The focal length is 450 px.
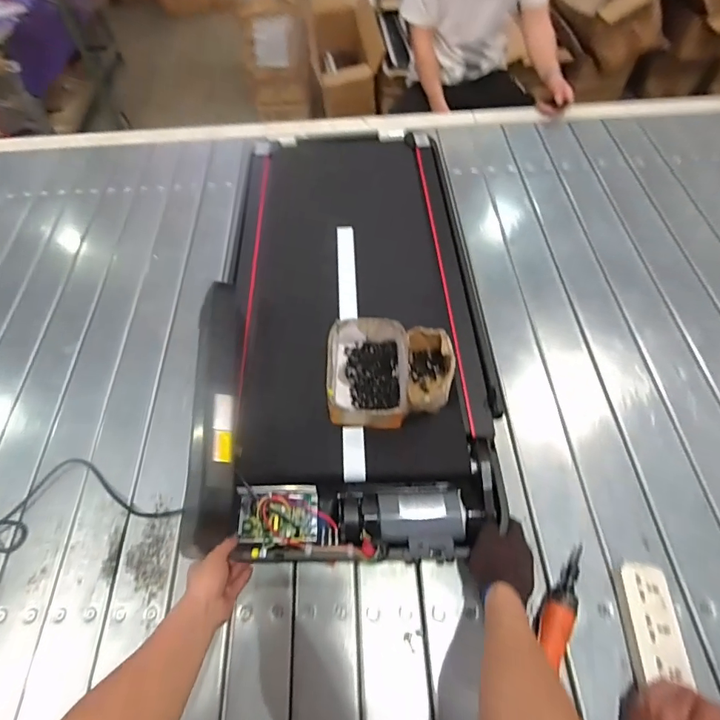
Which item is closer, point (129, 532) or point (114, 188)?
point (129, 532)

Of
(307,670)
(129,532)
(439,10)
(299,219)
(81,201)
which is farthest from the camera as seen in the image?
(439,10)

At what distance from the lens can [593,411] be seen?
0.921 meters

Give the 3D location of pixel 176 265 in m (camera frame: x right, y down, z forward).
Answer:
(-0.488, -0.254, 1.141)

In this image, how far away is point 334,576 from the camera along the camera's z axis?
78.9cm

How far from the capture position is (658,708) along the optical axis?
67.0 cm

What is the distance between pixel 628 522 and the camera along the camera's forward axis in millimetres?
857

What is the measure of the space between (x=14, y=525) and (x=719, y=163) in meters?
1.973

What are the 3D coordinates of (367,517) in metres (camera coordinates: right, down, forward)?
(0.007, 0.244, 0.744)

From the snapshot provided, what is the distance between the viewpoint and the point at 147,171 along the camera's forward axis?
1.372 metres

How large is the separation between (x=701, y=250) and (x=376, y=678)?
1.266 meters

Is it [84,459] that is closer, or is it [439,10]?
[84,459]

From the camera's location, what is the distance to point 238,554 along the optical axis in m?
0.734

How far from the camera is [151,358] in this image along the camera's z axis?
100.1cm

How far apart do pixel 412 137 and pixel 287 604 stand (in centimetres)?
120.1

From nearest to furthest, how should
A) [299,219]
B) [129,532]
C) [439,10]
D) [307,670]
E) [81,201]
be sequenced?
[307,670] < [129,532] < [299,219] < [81,201] < [439,10]

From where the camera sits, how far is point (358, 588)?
78.6cm

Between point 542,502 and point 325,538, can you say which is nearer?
point 325,538

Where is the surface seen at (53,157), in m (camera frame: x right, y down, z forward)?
(-1.072, -0.710, 1.441)

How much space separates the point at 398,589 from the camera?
0.784 metres

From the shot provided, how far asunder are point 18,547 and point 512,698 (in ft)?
2.681

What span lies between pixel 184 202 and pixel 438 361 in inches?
36.39

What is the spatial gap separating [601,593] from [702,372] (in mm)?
526
